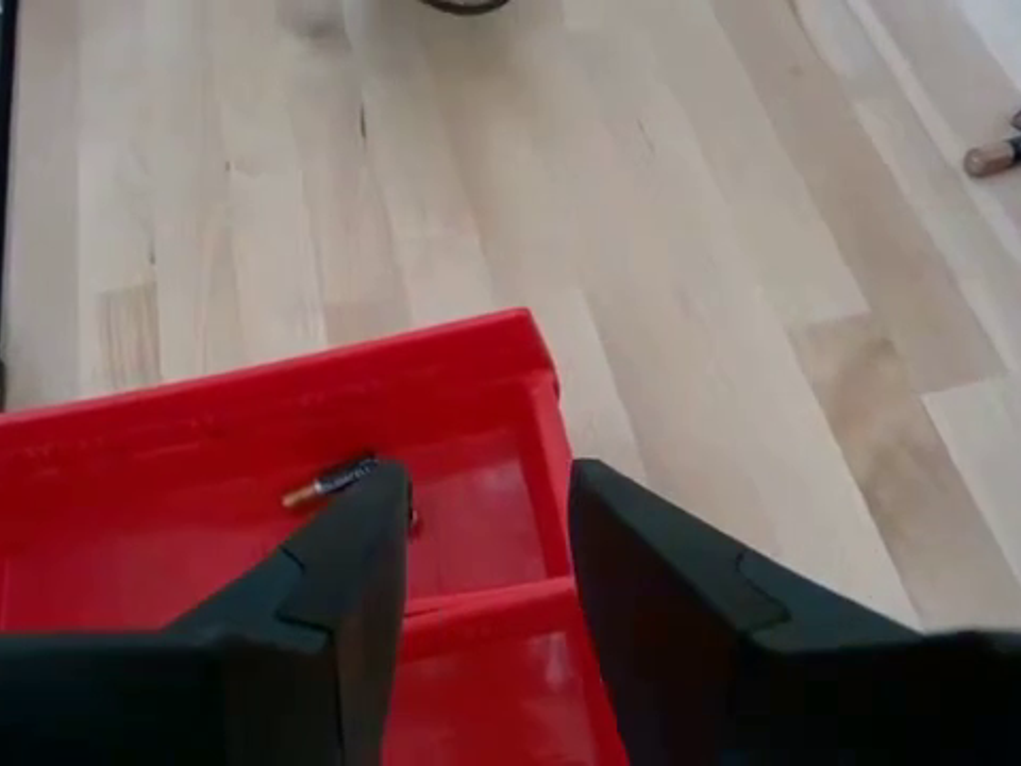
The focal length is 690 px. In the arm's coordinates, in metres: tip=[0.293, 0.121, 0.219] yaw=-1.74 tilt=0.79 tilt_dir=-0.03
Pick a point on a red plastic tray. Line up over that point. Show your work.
Red plastic tray: pixel (69, 518)
Where the gripper would land: (515, 594)
Offset right in the picture ≈ -0.218 m
Offset up in the picture ≈ 0.049 m
Picture right, in the arm's axes = (cos(yaw), sin(yaw)) = (cos(-1.74), sin(-1.74)) = (-0.168, -0.986)
Picture up, in the arm's axes = (-sin(yaw), cos(yaw)) = (0.986, -0.168)
Move = offset right * picture right + offset up * picture up = -0.218 * (-0.168, -0.986) + 0.049 * (0.986, -0.168) = (0.085, 0.207) m
New position = tip + move = (0.293, 0.121) + (0.085, 0.207) = (0.378, 0.328) m
Distance to move = sqrt(0.085^2 + 0.207^2) = 0.224 m
Lined up already (within 0.02 m)? 0.224 >= 0.02, so no
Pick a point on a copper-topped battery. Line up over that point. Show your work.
Copper-topped battery: pixel (1009, 152)
Where the gripper would land: (515, 594)
Offset right in the picture ≈ 0.280 m
Offset up in the picture ≈ 0.240 m
Picture right, in the arm's axes = (cos(yaw), sin(yaw)) = (cos(-1.74), sin(-1.74)) = (-0.168, -0.986)
Picture up, in the arm's axes = (-sin(yaw), cos(yaw)) = (0.986, -0.168)
Move = offset right * picture right + offset up * picture up = 0.280 * (-0.168, -0.986) + 0.240 * (0.986, -0.168) = (0.190, -0.316) m
New position = tip + move = (0.293, 0.121) + (0.190, -0.316) = (0.483, -0.195) m
Distance to move = sqrt(0.190^2 + (-0.316)^2) = 0.369 m
Lined up already (within 0.02 m)? 0.369 >= 0.02, so no
